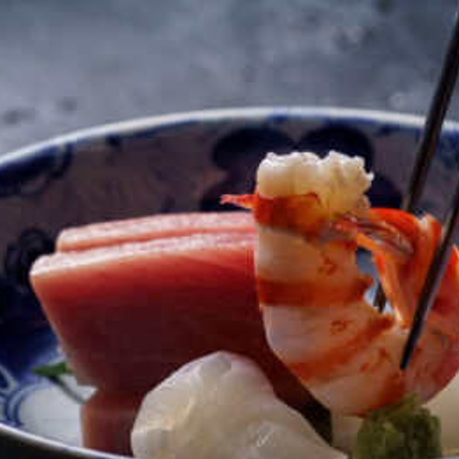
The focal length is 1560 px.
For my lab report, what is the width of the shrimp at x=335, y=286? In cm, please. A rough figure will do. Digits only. 5
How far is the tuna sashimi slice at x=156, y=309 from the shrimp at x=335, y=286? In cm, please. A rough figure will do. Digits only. 5
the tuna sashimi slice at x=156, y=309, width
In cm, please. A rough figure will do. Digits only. 3
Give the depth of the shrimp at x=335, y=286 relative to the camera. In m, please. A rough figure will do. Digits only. 0.25
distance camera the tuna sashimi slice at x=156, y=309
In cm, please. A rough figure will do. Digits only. 28
